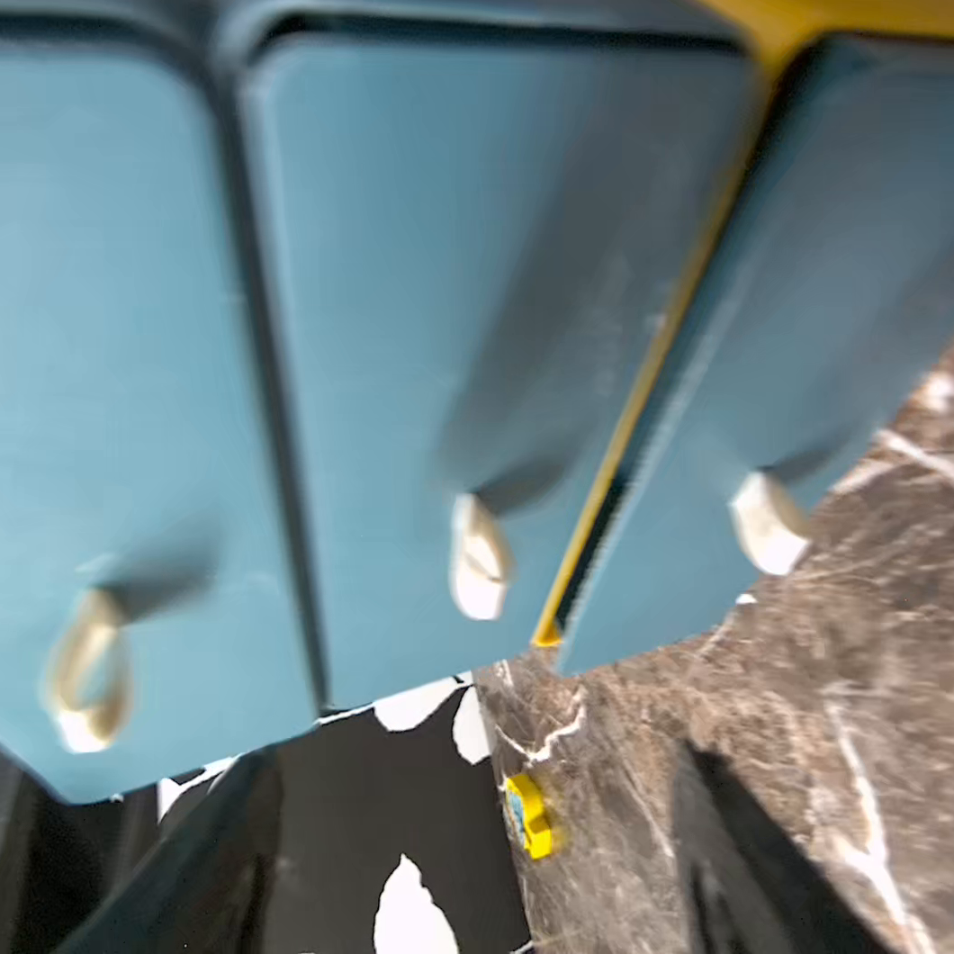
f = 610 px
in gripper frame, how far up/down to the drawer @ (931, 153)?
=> 8.1 cm up.
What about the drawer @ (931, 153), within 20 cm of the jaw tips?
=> Yes.
